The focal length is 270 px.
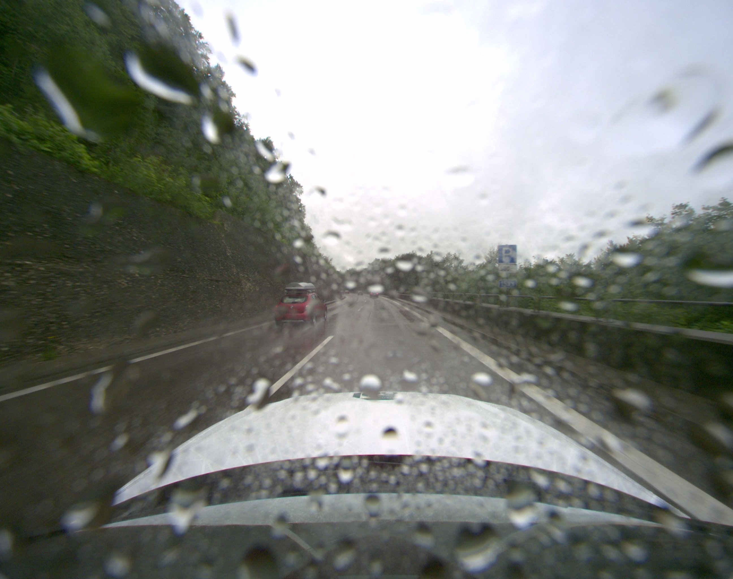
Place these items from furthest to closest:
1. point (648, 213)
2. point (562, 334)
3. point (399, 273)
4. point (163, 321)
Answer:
point (399, 273) → point (648, 213) → point (163, 321) → point (562, 334)

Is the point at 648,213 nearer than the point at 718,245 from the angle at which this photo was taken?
No

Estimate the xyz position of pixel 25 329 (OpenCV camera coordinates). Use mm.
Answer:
(-7221, 864, 5717)

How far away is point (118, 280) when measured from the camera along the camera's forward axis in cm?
811

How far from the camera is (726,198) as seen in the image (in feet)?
51.9

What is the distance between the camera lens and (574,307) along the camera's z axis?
13863mm

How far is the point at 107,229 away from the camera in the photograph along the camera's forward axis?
27.2 feet

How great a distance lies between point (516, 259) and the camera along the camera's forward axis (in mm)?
8875

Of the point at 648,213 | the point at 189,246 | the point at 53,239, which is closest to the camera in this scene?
the point at 53,239

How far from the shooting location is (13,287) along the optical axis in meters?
5.75

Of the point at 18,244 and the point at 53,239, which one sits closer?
the point at 18,244

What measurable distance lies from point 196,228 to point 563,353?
1457cm

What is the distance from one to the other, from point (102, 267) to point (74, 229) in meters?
1.12

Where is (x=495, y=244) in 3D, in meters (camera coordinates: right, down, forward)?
(3.70, -1.28, 8.22)

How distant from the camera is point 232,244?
15816mm

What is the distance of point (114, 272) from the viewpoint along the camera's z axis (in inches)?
319

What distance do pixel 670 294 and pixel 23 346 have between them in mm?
32077

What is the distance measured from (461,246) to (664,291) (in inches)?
663

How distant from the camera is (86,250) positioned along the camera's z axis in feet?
24.3

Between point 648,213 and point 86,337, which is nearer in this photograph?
point 86,337

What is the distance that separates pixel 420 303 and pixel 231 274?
1576 cm

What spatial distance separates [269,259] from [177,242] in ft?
31.9

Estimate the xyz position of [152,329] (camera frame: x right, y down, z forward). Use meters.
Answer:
(-6.91, 1.29, 8.64)
